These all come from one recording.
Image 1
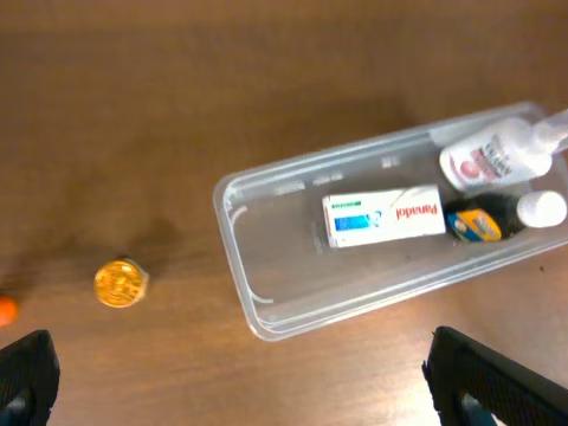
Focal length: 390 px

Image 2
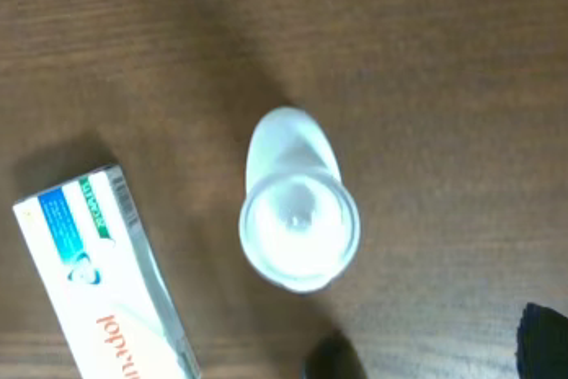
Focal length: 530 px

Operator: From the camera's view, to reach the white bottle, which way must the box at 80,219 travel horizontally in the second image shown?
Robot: right
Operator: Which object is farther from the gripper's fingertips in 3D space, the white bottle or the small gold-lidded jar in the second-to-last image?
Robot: white bottle
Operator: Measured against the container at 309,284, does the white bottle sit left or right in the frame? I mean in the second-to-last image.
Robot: right
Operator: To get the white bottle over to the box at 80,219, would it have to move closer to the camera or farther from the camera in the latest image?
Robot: farther
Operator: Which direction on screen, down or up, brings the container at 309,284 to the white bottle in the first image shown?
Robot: up
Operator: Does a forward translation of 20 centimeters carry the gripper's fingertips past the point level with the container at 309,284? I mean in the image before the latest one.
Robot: No.
